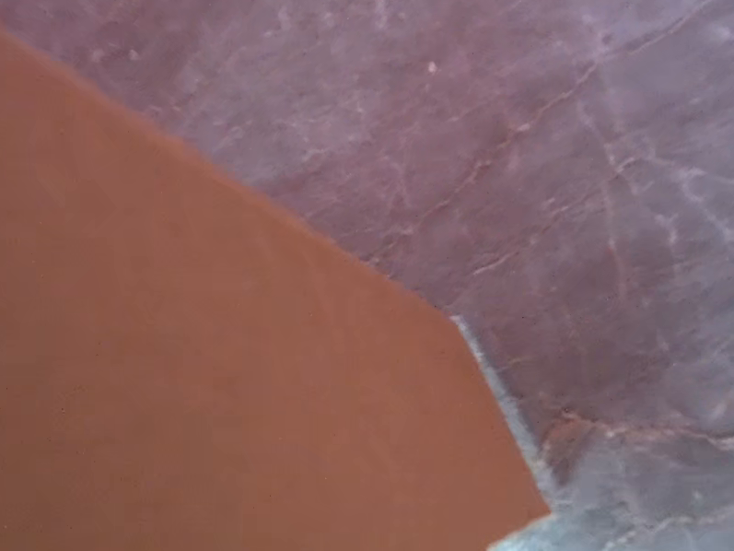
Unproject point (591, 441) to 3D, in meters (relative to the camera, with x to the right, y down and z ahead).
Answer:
(0.051, 0.035, 0.136)

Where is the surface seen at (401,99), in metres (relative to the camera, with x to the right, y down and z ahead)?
(0.010, -0.044, 0.174)

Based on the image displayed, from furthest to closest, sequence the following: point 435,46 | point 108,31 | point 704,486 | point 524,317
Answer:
1. point 108,31
2. point 435,46
3. point 524,317
4. point 704,486

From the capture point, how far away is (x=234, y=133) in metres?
0.196

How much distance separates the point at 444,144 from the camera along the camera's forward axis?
0.544 ft

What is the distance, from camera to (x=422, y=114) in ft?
0.559

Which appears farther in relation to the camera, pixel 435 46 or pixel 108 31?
pixel 108 31

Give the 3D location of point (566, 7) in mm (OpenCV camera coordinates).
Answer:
(50, -61, 159)

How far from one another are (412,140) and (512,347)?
0.194 feet

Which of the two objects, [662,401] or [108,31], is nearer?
[662,401]

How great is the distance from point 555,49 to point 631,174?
3.6 cm

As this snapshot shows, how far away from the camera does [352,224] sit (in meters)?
0.172

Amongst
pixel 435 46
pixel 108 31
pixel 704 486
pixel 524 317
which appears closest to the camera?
pixel 704 486

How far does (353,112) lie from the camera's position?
18.0cm

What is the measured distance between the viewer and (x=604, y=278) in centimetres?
14.2

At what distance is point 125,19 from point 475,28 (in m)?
0.128

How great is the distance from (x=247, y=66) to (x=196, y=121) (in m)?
0.023

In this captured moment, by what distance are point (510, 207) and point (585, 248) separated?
21 millimetres

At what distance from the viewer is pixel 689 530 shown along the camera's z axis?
0.124m

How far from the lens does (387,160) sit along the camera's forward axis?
17.2cm

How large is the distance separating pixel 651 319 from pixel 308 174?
0.099 m

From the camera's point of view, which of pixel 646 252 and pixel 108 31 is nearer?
pixel 646 252

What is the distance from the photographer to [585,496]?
0.440ft
